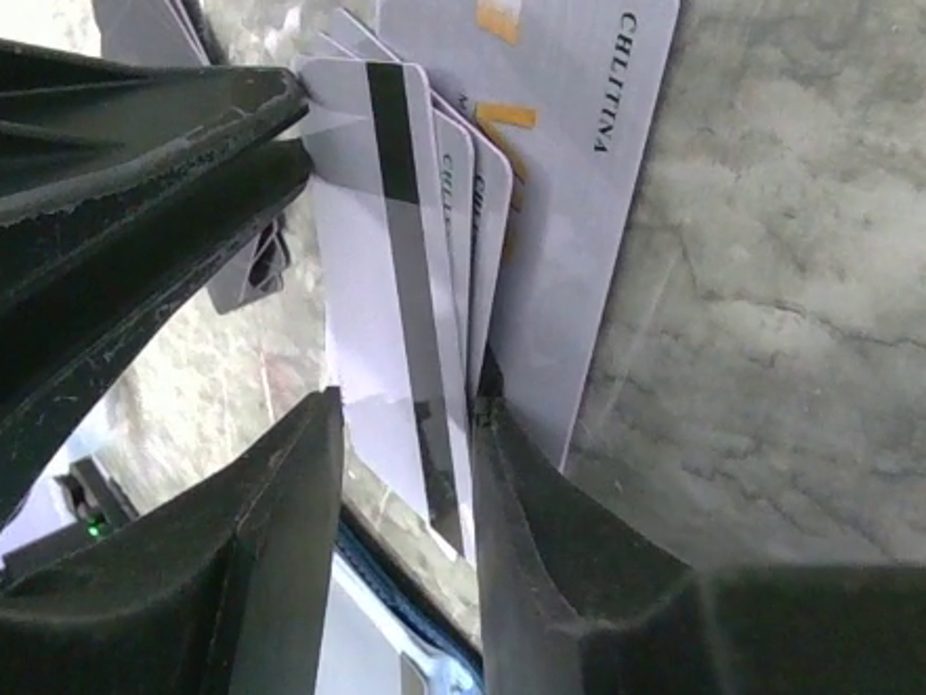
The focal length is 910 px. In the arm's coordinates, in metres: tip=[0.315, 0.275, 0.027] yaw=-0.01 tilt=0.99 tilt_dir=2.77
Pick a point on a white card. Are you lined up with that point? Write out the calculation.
White card: pixel (368, 124)
Going straight down, the gripper lands at: (476, 380)
Error right in the picture ≈ -0.025 m
Error up in the picture ≈ 0.040 m
Picture right, in the arm's axes = (cos(yaw), sin(yaw)) = (cos(-0.01), sin(-0.01)) = (1.000, -0.010)
Picture up, in the arm's axes = (-sin(yaw), cos(yaw)) = (0.010, 1.000)
Move = error right × picture right + error up × picture up = -0.025 × (1.000, -0.010) + 0.040 × (0.010, 1.000) = (-0.025, 0.040) m
New position = tip + move = (0.315, 0.275) + (-0.025, 0.040) = (0.290, 0.315) m
Length of the move = √((-0.025)² + 0.040²) = 0.047 m
Lined up (within 0.02 m)? 0.047 ≥ 0.02, so no
